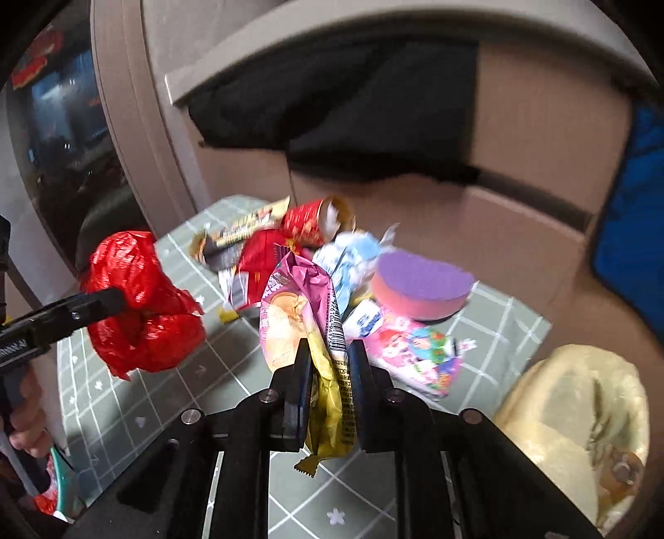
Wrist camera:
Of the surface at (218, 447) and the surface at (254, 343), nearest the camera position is the surface at (218, 447).
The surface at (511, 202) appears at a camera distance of 8 in.
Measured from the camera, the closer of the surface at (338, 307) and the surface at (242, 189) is the surface at (338, 307).
